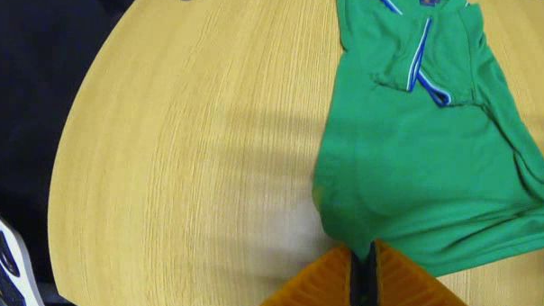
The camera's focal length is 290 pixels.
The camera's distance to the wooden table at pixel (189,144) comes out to 31.7 cm.
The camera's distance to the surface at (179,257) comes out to 27.8 cm.
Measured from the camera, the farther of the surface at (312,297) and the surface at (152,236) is the surface at (152,236).
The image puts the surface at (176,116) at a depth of 33.2 cm.
